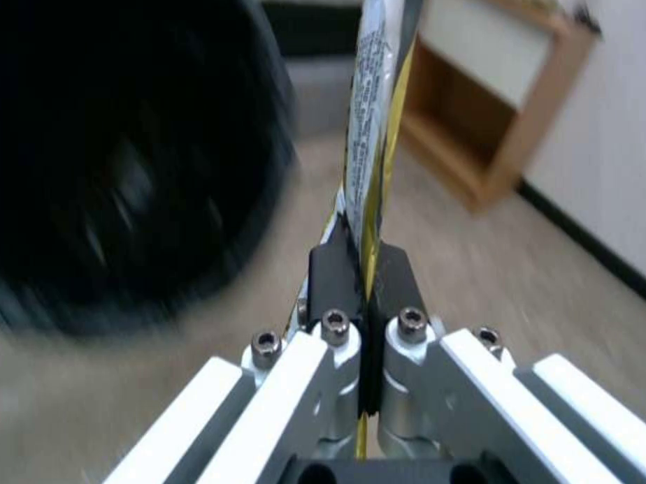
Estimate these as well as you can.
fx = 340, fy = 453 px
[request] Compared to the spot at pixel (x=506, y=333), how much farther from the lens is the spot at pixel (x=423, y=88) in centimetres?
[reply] around 46.0 cm
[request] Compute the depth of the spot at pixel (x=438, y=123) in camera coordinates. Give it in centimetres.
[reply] around 129.3 cm
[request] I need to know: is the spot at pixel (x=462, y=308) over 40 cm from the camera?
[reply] yes
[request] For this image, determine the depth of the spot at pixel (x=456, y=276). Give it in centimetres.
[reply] around 89.0 cm
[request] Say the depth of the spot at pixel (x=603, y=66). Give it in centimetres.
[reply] around 102.1 cm
